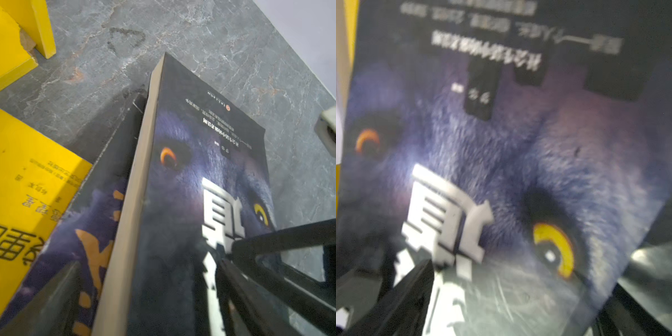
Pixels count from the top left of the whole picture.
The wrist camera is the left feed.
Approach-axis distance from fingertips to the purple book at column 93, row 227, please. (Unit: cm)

2.2

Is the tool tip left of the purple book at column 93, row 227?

No.

